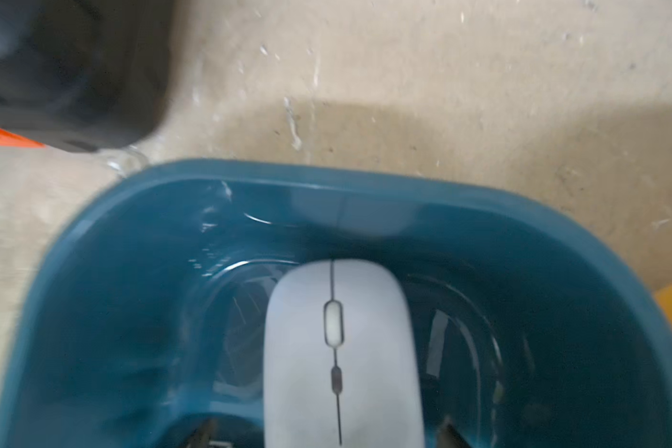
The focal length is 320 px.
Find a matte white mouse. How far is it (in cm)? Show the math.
Position in the image: (342, 386)
Endpoints: (264, 409), (420, 403)
Span in the image = √((420 - 264)² + (409 - 403)²) = 156 px
Real span ≈ 5.1 cm
Depth = focal length × real span / span in the image = 320 × 5.1 / 156 = 10.5 cm
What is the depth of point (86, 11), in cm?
11.1
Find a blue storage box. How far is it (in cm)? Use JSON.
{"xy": [156, 378], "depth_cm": 13.7}
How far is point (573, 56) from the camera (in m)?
0.14
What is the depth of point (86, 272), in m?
0.10
